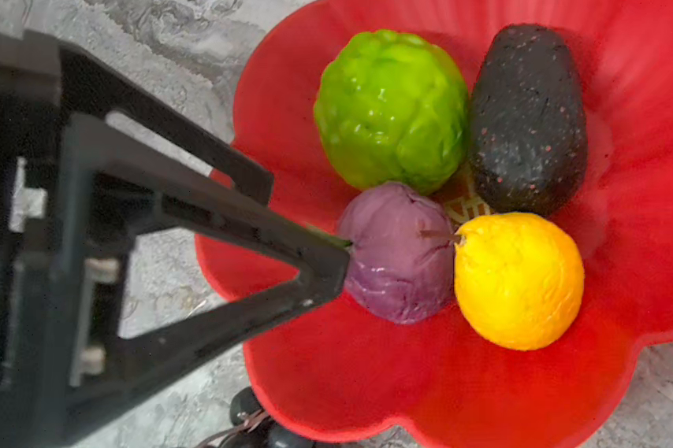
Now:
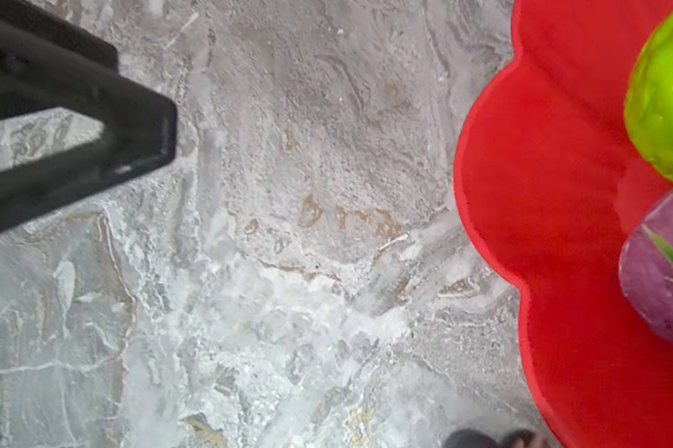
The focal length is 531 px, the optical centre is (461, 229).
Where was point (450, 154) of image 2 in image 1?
hidden
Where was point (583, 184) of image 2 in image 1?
[321, 219]
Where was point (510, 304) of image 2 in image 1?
hidden
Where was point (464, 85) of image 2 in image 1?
hidden
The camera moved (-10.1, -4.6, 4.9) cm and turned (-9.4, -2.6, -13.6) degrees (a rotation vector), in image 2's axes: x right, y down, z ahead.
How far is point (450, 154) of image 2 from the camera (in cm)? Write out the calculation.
In image 1: hidden, so can't triangulate
Depth by eye ≈ 25.6 cm
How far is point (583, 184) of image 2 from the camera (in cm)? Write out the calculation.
In image 1: (321, 219)
Lens distortion: small
Corrected for the turn = (321, 219) rotated by (9.4, 2.6, 13.6) degrees = (360, 102)
Shift in x = 360 - 583 = -223 px
Pixels from centre = 360 - 461 = -101 px
Depth = (focal length * move right - pixels from centre * move ahead) / shift = (531 * (-10.1) - (-101) * 4.9) / (-223) = (-5363.1 - (-494.9)) / (-223) = -4868.2 / (-223) = 21.8 cm
